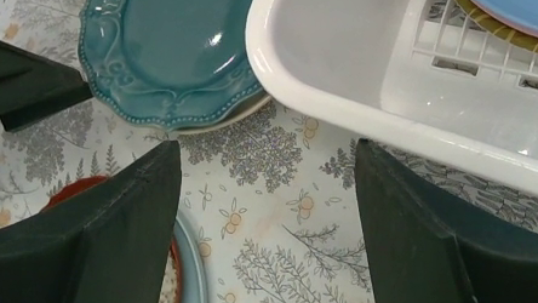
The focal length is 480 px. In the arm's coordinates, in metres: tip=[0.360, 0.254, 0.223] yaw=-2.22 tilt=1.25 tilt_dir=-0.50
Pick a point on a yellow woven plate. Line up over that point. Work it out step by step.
Yellow woven plate: pixel (518, 38)
Going straight down, the gripper lands at: (399, 212)
Gap right in the picture ≈ 0.086 m
Gap up in the picture ≈ 0.088 m
Picture right, in the arm's axes = (cos(yaw), sin(yaw)) = (cos(-2.22), sin(-2.22)) = (-0.605, -0.797)
Picture up, in the arm's axes = (-sin(yaw), cos(yaw)) = (0.797, -0.605)
Move = gap right * picture right + gap up * picture up = 0.086 * (-0.605, -0.797) + 0.088 * (0.797, -0.605) = (0.018, -0.122) m
Target = tip + move = (0.360, 0.254) + (0.018, -0.122) = (0.378, 0.132) m
Length of the move = sqrt(0.018^2 + (-0.122)^2) = 0.123 m
Lined up already (within 0.02 m)? 0.123 >= 0.02, so no
